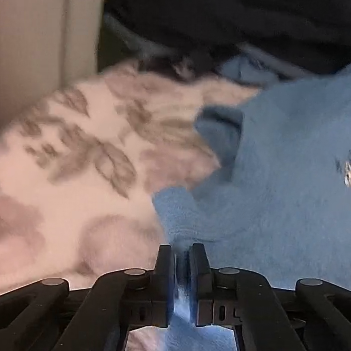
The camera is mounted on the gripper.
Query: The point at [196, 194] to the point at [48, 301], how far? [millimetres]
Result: 148 millimetres
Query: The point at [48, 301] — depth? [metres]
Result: 0.084 metres
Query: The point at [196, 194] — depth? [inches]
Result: 8.8 inches
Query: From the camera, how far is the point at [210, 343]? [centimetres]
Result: 14.5 centimetres
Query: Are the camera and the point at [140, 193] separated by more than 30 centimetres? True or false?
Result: false
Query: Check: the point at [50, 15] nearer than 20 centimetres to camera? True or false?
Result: false
